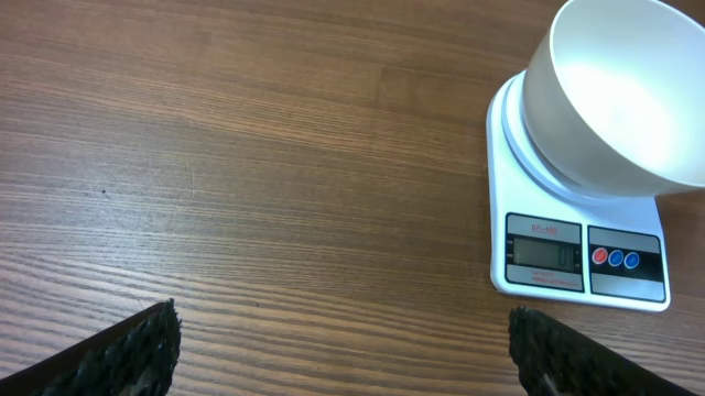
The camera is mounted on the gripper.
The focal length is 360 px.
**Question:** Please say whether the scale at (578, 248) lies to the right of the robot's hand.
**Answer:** yes

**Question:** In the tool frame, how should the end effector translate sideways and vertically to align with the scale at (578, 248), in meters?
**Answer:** right by 0.181 meters, down by 0.089 meters

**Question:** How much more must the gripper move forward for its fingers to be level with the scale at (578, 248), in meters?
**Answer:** 0.168 meters

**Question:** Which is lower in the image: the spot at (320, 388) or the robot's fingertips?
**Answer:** the spot at (320, 388)

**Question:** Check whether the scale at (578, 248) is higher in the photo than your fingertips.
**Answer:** yes

